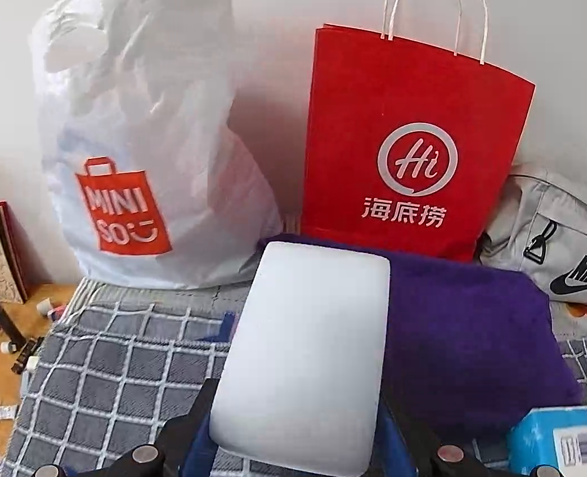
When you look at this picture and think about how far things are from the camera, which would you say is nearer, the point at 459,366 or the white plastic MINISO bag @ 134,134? the white plastic MINISO bag @ 134,134
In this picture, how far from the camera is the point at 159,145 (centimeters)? 24.3cm
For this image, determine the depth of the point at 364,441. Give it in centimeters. 9.0cm
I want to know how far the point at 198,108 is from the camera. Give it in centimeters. 24.0cm
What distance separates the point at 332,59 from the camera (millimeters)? 282mm
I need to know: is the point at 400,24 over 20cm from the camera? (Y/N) Y
